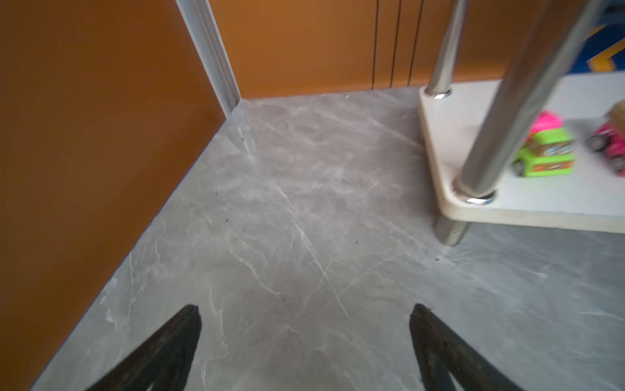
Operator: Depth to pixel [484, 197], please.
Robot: 6.4 inches
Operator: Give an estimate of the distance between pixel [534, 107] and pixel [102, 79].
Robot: 16.8 inches
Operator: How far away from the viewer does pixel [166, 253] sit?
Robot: 10.5 inches
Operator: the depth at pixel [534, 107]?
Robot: 4.3 inches
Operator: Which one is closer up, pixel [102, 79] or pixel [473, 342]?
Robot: Pixel [473, 342]
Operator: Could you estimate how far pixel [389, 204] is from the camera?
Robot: 10.2 inches
